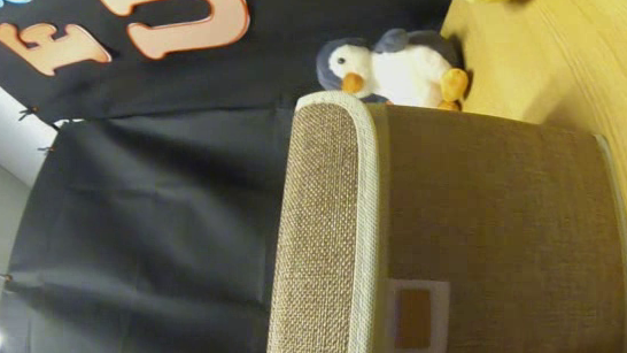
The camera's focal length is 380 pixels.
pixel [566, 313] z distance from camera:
144 mm.
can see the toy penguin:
Yes.
